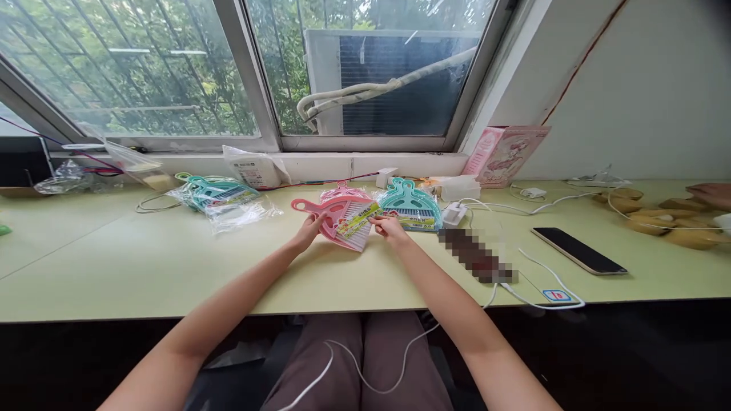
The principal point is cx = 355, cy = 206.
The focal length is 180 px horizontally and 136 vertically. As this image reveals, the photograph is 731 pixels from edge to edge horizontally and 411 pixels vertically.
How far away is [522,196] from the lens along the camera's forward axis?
2.183 ft

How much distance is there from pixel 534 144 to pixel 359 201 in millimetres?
631

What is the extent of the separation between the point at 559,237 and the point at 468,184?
0.291 m

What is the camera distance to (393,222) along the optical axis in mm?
402

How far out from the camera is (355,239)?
407 millimetres

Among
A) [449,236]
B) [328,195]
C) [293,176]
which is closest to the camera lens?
[449,236]

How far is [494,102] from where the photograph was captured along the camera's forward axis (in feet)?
1.872

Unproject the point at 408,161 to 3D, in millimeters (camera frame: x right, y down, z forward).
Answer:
(203, -230, 696)

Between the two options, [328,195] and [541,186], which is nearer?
[328,195]

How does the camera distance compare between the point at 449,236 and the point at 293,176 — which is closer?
the point at 449,236

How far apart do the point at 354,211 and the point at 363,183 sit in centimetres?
34.6

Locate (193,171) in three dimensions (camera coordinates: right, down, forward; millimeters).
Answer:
(-689, -198, 773)

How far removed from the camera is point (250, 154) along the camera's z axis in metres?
0.559

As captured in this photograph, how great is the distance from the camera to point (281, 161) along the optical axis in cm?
59.6

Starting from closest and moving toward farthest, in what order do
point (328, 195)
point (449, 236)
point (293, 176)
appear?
point (449, 236), point (328, 195), point (293, 176)

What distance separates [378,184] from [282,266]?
49.8cm

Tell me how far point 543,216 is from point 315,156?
2.597 feet

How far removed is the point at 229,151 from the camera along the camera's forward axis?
56.9cm

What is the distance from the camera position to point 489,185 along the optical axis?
702 mm

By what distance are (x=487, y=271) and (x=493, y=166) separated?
1.735 feet

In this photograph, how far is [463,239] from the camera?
0.418 metres

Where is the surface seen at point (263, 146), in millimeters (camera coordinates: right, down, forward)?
(-357, -306, 703)
